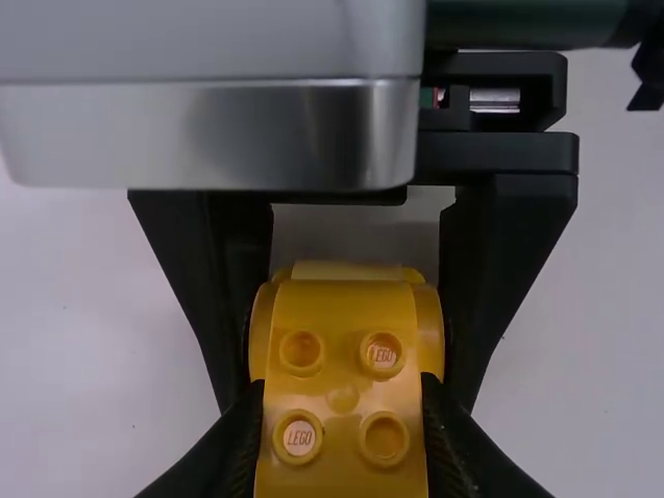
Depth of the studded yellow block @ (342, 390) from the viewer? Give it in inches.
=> 3.2 in
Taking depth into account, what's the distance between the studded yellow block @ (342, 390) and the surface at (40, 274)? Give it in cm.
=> 14.3 cm
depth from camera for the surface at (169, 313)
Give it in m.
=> 0.151 m
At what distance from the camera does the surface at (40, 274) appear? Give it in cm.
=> 16.1 cm
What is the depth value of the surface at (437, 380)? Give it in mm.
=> 86 mm
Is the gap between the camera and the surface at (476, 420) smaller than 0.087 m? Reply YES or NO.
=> NO
